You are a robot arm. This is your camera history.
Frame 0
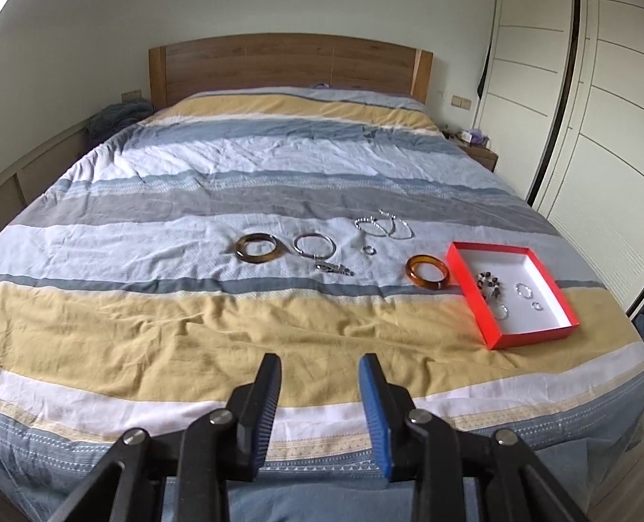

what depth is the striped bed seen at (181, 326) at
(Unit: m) 0.34 m, roughly.
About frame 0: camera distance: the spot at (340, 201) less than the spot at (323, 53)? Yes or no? Yes
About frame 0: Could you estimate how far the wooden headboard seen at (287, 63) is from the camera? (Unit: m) The camera is 1.55 m from the wooden headboard seen at (287, 63).
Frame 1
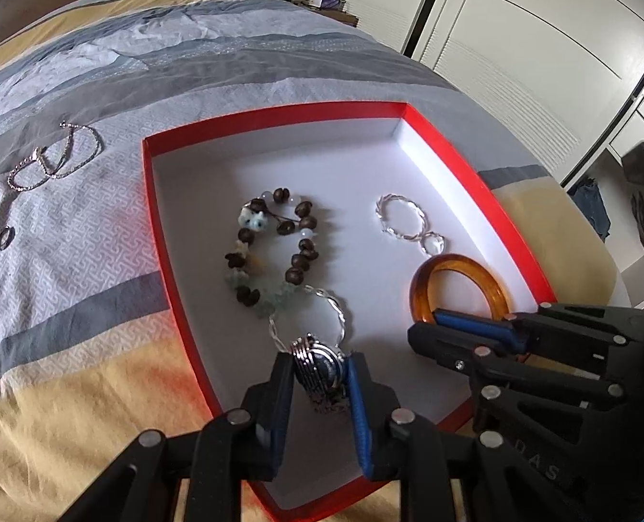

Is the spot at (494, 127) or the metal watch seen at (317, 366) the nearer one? The metal watch seen at (317, 366), it seems.
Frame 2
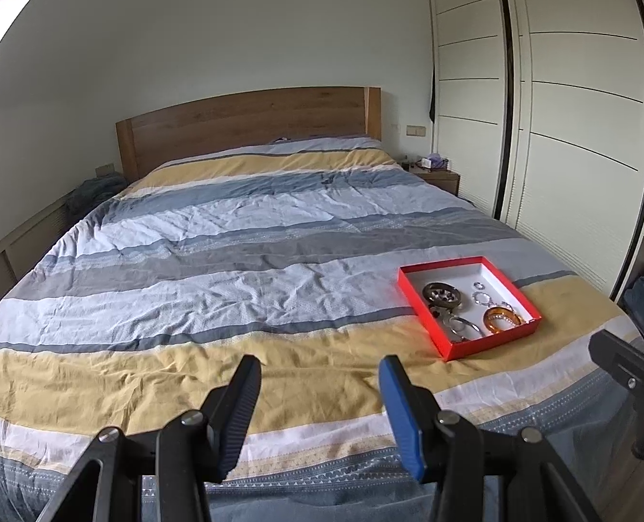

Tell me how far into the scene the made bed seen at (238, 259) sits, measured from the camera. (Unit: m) The made bed seen at (238, 259) sits about 0.66 m away.
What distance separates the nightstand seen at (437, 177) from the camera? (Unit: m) It's roughly 1.89 m from the lens.
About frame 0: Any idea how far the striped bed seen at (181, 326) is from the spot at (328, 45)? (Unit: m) I'd say 1.87 m.
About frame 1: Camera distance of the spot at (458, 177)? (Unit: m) Roughly 0.20 m from the viewpoint.
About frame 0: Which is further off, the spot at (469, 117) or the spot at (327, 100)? The spot at (469, 117) is the farther one.
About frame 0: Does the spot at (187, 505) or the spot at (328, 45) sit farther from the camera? Looks like the spot at (328, 45).
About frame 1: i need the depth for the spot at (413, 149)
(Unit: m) The spot at (413, 149) sits about 0.23 m away.
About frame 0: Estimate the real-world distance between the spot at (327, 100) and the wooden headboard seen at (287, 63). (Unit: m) Straight line: 0.46 m.
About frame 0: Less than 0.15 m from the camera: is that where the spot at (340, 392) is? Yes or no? No
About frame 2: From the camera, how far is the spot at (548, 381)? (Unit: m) The depth is 0.31 m.
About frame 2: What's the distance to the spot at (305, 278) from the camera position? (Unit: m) It's 0.59 m away.
